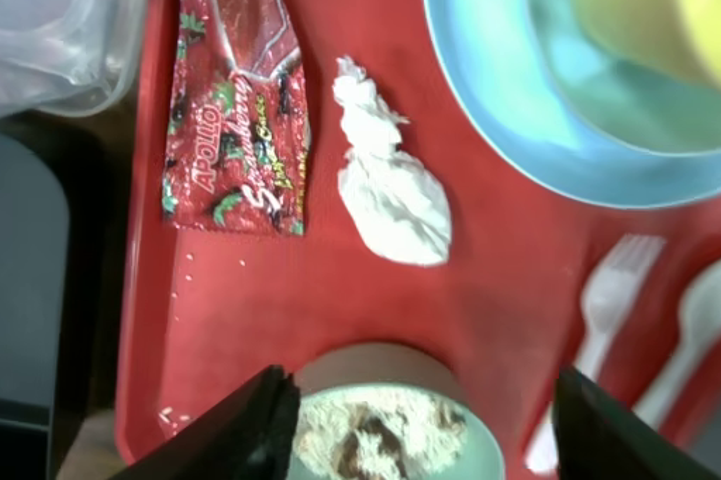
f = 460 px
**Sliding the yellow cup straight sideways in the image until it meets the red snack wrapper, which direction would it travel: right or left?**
Left.

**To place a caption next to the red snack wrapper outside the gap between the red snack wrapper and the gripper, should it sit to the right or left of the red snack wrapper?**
Left.

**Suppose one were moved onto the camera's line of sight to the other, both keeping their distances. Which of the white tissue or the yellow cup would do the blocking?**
The yellow cup.

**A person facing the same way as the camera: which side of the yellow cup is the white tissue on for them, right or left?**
Left.

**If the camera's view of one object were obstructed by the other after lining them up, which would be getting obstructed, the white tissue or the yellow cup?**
The white tissue.

